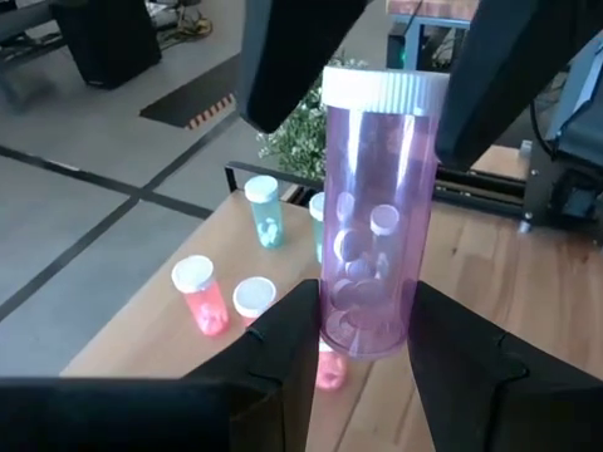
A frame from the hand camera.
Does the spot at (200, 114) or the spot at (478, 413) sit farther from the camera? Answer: the spot at (200, 114)
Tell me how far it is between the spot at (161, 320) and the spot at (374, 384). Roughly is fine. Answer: I get 9 inches.
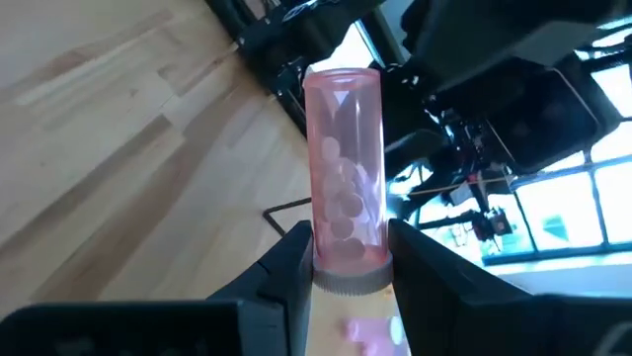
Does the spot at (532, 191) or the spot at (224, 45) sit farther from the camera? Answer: the spot at (532, 191)
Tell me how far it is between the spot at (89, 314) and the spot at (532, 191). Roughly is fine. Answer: I get 189 inches.
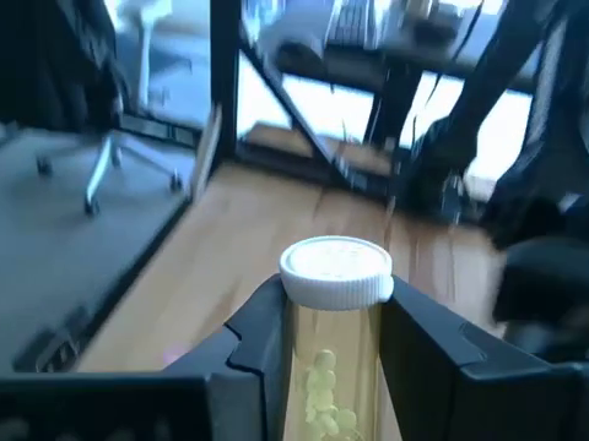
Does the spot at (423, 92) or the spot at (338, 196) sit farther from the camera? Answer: the spot at (423, 92)
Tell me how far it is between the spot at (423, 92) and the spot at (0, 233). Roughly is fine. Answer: I get 63 inches.
